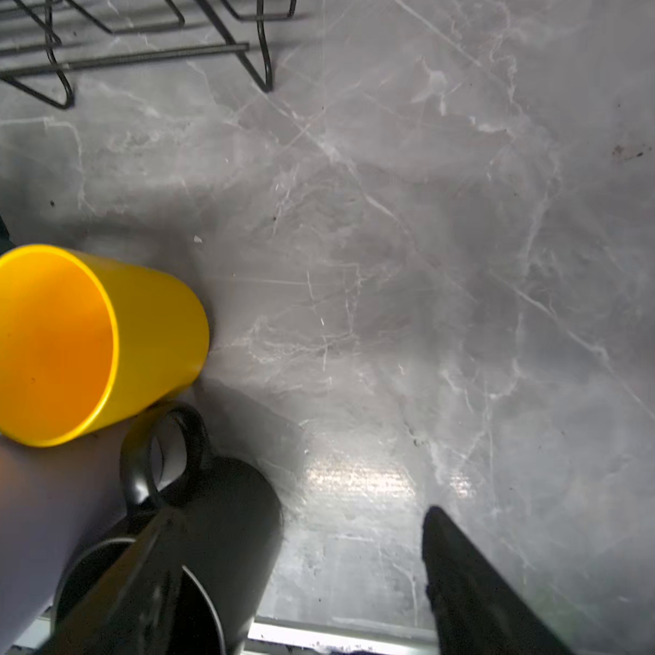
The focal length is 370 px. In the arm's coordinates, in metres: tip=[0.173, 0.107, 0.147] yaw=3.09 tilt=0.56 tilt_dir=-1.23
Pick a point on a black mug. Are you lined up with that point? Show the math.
Black mug: pixel (225, 496)
Where the gripper would land: (345, 412)
Gap right in the image ≈ -0.061 m
Gap up in the image ≈ -0.037 m
Image right, in the arm's axes = (cos(yaw), sin(yaw)) = (cos(3.09), sin(3.09)) = (-0.999, 0.052)
Image up, in the arm's axes = (-sin(yaw), cos(yaw)) = (-0.052, -0.999)
Move = gap right * image right + gap up * image up = -0.061 * (-0.999, 0.052) + (-0.037) * (-0.052, -0.999) = (0.063, 0.034) m
New position = tip + move = (0.173, 0.107) + (0.063, 0.034) = (0.236, 0.141) m
Distance to move = sqrt(0.063^2 + 0.034^2) = 0.072 m
Lined up (within 0.02 m)? 0.072 >= 0.02, so no
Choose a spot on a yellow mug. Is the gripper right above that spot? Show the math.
Yellow mug: pixel (83, 331)
Where the gripper would land: (345, 412)
Gap right in the image ≈ -0.159 m
Gap up in the image ≈ 0.047 m
Image right, in the arm's axes = (cos(yaw), sin(yaw)) = (cos(3.09), sin(3.09)) = (-0.999, 0.052)
Image up, in the arm's axes = (-sin(yaw), cos(yaw)) = (-0.052, -0.999)
Move = gap right * image right + gap up * image up = -0.159 * (-0.999, 0.052) + 0.047 * (-0.052, -0.999) = (0.156, -0.055) m
New position = tip + move = (0.173, 0.107) + (0.156, -0.055) = (0.329, 0.052) m
Distance to move = sqrt(0.156^2 + (-0.055)^2) = 0.165 m
Lined up (within 0.02 m)? 0.165 >= 0.02, so no
